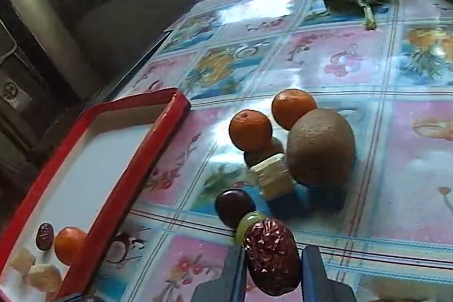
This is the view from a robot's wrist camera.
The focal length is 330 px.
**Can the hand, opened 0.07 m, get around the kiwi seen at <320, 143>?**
yes

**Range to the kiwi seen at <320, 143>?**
0.200 m

